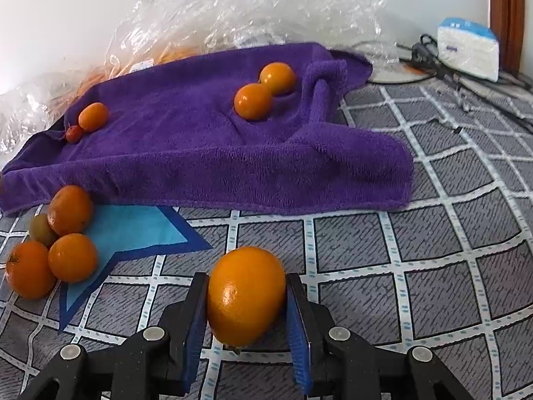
For which would a laser rangefinder at the camera measure a longer light flight time: the small orange fruit at (73, 254) or the large orange at (247, 286)? the small orange fruit
If a finger tracing straight across the picture must touch the small orange fruit at (73, 254) before the large orange at (247, 286), does it start from the right or left? left
Would the centre of the photo get closer to the small orange fruit at (73, 254) if the small orange fruit at (73, 254) were nudged slightly rightward? yes
Taking x to grow rightward, would the offset dx = x_centre - x_object for the purple towel at (174, 142) be positive or negative? positive
